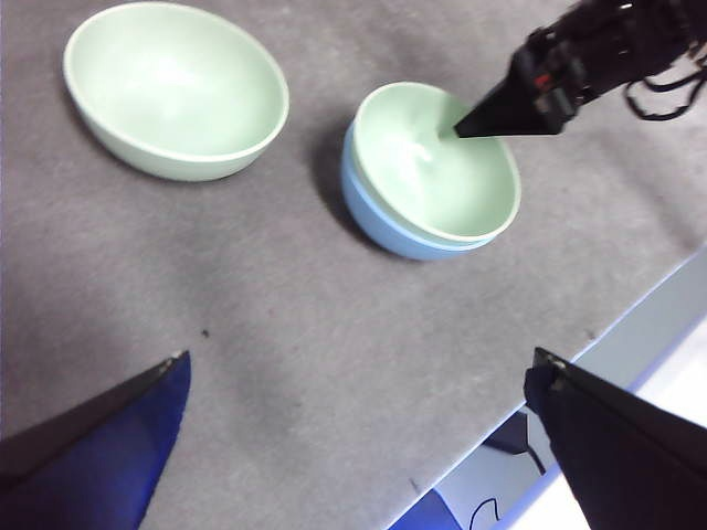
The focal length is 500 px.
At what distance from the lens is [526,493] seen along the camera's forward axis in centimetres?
39.6

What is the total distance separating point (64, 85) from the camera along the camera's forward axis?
0.355m

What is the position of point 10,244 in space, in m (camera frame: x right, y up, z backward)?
(-0.202, 0.012, -0.290)

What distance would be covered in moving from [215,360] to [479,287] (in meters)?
0.222

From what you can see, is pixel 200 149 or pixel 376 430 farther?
pixel 200 149

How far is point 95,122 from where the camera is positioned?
0.941 ft

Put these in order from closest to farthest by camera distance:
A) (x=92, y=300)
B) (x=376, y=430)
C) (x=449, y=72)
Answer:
(x=92, y=300), (x=376, y=430), (x=449, y=72)

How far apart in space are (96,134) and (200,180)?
65 millimetres

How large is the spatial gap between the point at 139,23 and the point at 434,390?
0.327 meters

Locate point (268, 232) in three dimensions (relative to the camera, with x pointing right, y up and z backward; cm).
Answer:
(-6.7, 2.4, -36.3)

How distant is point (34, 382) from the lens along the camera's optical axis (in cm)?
26.3

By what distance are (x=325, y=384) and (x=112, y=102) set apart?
0.241m

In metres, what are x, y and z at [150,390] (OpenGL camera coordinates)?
(-0.045, -0.026, -0.107)

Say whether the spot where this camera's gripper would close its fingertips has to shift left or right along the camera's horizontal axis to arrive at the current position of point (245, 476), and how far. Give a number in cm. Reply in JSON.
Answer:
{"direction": "left", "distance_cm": 6.5}

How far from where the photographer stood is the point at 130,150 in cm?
29.9

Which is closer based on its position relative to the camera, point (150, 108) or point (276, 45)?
point (150, 108)

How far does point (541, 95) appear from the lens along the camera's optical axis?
342 mm

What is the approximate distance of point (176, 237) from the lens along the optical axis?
1.091ft

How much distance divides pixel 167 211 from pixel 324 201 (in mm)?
117

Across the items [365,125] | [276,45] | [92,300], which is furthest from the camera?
[276,45]

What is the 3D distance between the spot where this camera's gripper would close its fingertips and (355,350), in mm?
214

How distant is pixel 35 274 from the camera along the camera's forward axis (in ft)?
0.944

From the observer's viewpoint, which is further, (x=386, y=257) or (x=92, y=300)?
(x=386, y=257)

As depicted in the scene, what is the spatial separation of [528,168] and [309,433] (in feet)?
1.185

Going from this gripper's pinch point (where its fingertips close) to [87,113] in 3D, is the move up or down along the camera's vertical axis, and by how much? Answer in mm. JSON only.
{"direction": "up", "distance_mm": 114}

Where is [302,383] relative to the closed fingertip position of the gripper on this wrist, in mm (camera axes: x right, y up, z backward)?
(-38, -48, -186)

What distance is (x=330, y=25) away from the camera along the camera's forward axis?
0.506 meters
